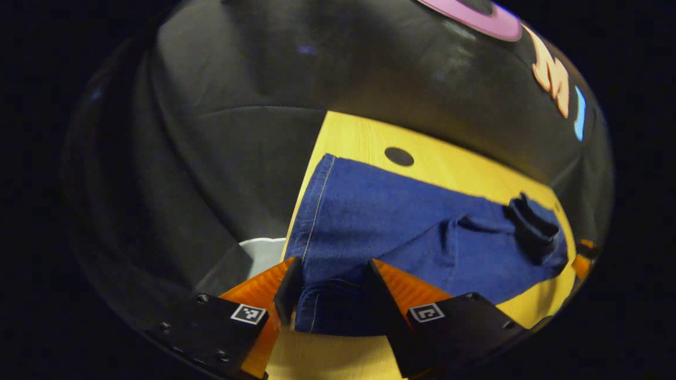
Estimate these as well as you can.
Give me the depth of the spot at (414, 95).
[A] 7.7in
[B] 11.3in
[B] 11.3in
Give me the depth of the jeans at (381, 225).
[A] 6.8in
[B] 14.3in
[A] 6.8in
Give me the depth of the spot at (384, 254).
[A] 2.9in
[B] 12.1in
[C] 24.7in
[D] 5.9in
[D] 5.9in
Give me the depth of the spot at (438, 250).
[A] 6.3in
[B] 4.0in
[A] 6.3in
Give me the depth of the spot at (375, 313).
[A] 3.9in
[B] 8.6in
[A] 3.9in
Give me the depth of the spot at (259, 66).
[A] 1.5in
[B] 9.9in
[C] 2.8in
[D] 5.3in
[B] 9.9in
